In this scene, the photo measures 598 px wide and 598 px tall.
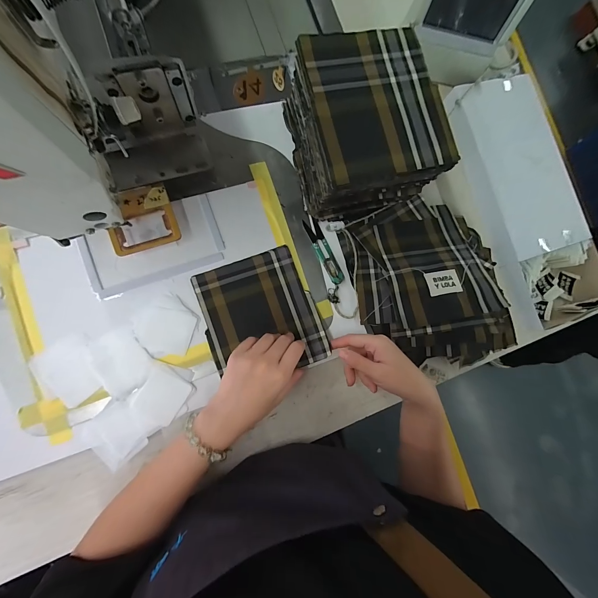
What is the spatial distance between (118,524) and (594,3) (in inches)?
118.28

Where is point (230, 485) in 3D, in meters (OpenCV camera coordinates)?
(-0.081, 0.221, 0.312)

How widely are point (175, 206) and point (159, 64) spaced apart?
0.495ft

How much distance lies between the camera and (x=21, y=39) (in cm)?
15.8

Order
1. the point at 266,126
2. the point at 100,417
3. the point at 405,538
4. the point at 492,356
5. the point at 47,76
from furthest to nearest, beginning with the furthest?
the point at 492,356 > the point at 266,126 > the point at 100,417 > the point at 405,538 > the point at 47,76

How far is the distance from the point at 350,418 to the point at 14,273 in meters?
0.482

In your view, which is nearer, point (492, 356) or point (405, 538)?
point (405, 538)

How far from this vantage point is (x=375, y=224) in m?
0.403

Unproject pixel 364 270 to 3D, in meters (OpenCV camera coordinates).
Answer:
(0.097, -0.042, 0.390)

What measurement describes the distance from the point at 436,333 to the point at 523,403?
1630mm

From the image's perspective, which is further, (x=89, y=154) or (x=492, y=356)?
(x=492, y=356)

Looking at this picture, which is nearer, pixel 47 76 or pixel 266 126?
pixel 47 76

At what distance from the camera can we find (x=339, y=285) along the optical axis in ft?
1.275

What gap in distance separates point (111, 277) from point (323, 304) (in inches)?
11.22

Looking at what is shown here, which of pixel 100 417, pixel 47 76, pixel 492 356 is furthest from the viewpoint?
pixel 492 356

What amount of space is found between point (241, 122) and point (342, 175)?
8.27 inches

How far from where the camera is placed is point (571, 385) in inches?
59.04

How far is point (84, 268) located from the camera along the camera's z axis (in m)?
0.341

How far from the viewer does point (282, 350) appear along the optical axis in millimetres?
308

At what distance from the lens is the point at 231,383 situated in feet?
0.938

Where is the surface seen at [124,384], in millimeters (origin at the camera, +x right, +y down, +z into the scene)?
(-218, 107, 331)

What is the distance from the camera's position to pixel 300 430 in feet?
1.234

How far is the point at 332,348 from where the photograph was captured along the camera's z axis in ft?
1.166
